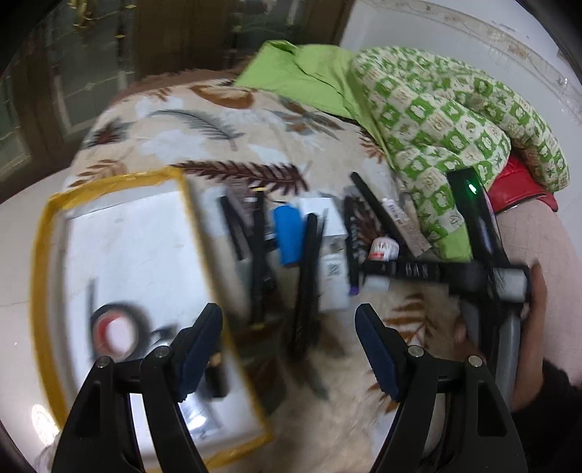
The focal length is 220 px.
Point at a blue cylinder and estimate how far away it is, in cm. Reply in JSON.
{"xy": [288, 236], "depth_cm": 23.3}
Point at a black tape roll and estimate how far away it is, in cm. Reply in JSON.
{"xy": [115, 328], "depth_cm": 15.0}
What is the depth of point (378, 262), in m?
0.222
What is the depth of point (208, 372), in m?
0.151
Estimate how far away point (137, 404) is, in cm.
12.5
